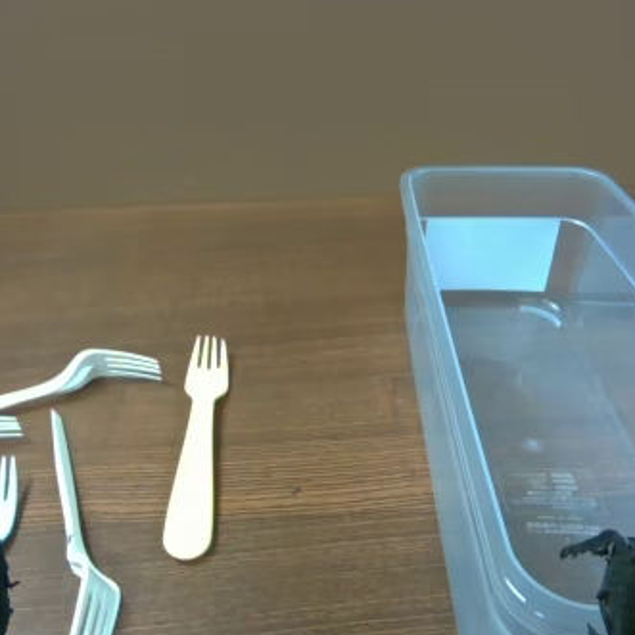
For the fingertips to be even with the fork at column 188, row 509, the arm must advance 6.7in.
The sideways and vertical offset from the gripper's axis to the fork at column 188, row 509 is 2.3in left and 5.3in down.
